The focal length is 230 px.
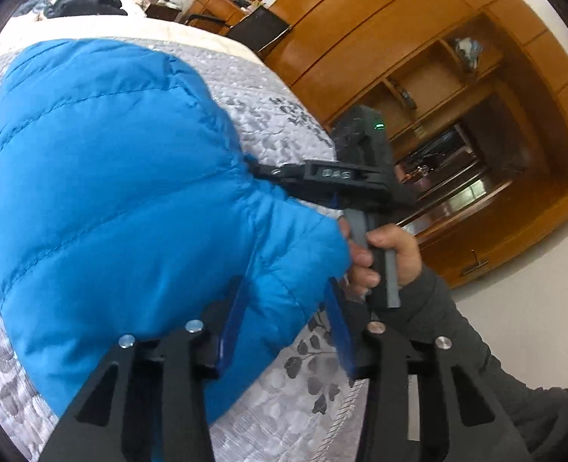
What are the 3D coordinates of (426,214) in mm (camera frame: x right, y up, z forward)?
(2297, 258, 3217)

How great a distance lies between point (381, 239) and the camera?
0.700ft

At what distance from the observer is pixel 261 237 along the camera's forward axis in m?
0.13

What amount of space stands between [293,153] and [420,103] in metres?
1.33

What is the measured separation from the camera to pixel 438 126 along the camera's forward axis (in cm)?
130.6

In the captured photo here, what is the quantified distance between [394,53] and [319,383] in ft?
4.92

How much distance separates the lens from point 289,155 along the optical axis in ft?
1.16

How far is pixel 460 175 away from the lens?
2.81m

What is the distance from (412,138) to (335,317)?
71.95 inches

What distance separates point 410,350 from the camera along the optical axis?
0.06 meters

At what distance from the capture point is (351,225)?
231 millimetres

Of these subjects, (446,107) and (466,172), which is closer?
(446,107)

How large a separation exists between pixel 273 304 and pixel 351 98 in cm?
141.3

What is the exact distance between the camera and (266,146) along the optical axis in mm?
325

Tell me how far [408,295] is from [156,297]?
26.3 centimetres

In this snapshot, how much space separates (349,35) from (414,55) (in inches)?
16.65

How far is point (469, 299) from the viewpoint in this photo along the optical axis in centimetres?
93.9

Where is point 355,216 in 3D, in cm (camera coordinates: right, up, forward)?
(7.4, 1.5, 23.1)

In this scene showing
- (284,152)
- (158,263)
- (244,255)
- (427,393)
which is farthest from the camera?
(284,152)

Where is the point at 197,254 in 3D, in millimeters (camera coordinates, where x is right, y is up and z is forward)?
(-41, -11, 105)

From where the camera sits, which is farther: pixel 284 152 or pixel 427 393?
pixel 284 152

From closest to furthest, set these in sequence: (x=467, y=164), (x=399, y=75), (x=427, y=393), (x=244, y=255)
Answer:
(x=427, y=393) < (x=244, y=255) < (x=399, y=75) < (x=467, y=164)

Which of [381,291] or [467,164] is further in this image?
[467,164]
